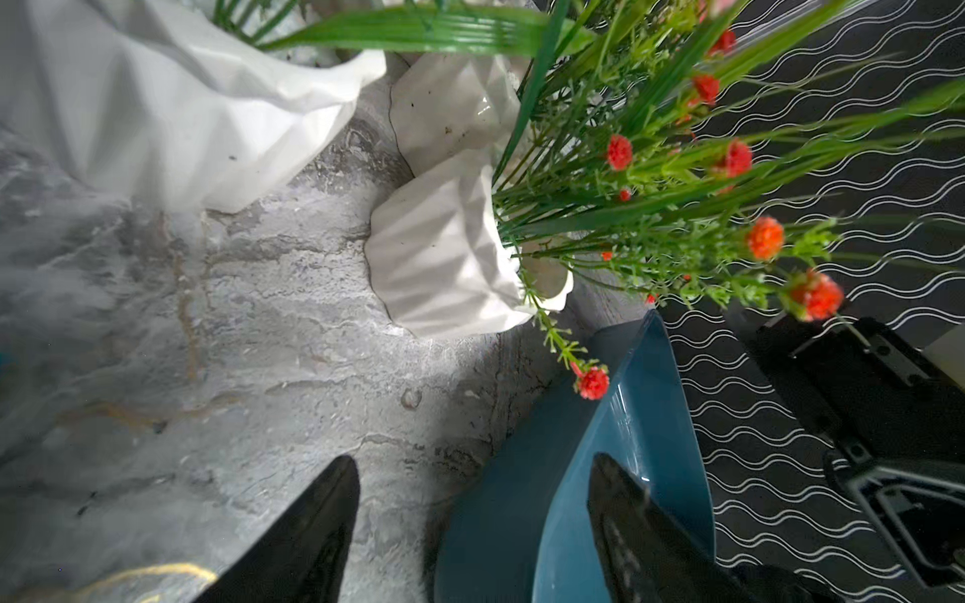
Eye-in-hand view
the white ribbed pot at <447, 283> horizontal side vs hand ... Left
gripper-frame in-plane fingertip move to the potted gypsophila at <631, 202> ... 5.3 centimeters right, 6.0 centimeters up
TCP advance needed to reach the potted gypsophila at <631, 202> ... 5.3 centimeters
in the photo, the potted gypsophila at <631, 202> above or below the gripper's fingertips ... Above
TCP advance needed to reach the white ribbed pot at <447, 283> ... 7.7 centimeters
